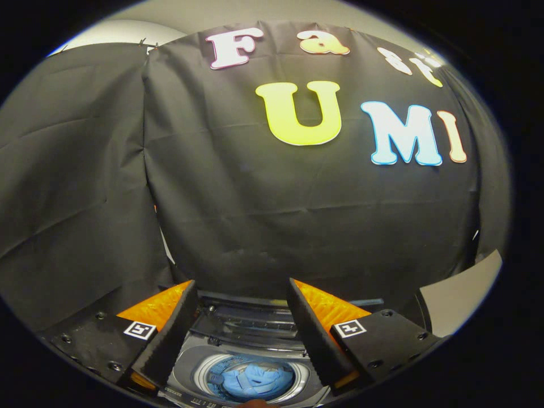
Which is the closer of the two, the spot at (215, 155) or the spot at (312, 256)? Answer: The spot at (215, 155)
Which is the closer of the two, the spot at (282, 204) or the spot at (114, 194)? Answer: The spot at (114, 194)
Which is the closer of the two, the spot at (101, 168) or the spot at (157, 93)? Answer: The spot at (101, 168)
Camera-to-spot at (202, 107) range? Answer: 55.7 cm
